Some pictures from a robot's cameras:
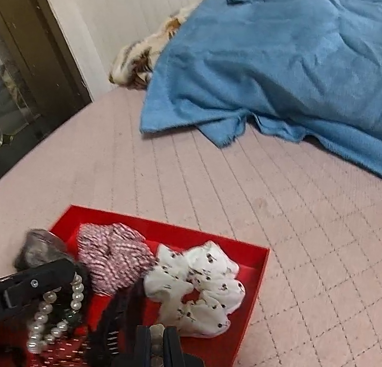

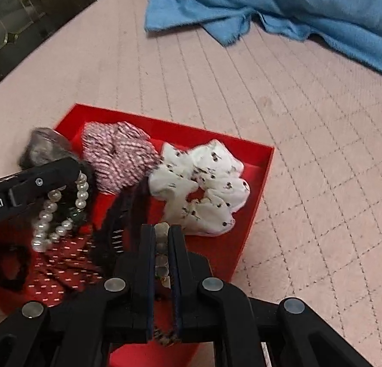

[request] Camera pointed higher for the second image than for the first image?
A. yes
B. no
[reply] B. no
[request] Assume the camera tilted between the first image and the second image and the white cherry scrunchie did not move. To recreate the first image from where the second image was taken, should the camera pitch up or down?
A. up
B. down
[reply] A. up
